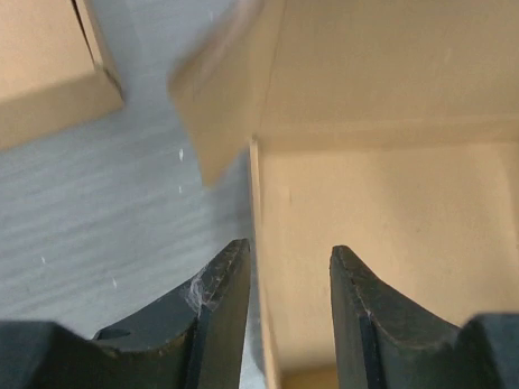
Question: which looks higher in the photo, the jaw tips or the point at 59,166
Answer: The point at 59,166.

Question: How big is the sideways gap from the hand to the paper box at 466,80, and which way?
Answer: Right by 0.105 m.

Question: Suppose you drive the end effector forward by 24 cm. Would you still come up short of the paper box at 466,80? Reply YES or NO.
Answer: NO.

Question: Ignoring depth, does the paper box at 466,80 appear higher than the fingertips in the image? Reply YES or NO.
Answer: YES.

